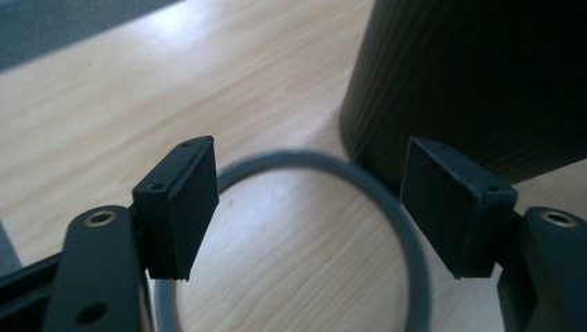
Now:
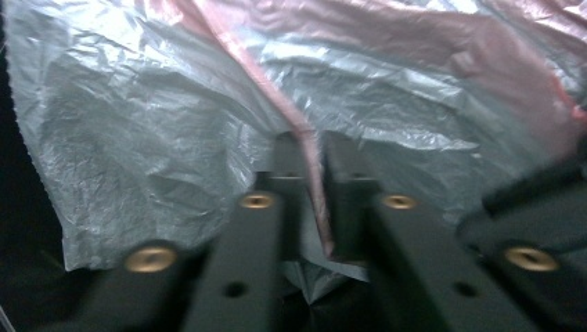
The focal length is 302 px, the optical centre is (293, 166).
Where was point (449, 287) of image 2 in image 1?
on the gripper
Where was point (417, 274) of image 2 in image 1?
on the gripper
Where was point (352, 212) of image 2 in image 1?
on the gripper
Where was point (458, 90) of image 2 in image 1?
out of view
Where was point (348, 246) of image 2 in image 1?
on the gripper
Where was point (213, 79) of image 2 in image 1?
out of view
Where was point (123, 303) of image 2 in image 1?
on the gripper
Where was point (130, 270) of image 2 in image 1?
on the gripper
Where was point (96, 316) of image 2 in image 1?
on the gripper
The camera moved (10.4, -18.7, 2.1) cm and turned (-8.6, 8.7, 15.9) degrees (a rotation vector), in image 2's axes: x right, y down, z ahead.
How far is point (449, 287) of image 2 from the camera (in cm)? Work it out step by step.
Match in image 1: it moves with the camera, so can't triangulate
Estimated depth ≈ 4.8 cm
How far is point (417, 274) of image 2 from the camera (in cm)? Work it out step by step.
Match in image 1: it moves with the camera, so can't triangulate
Estimated depth ≈ 5.1 cm
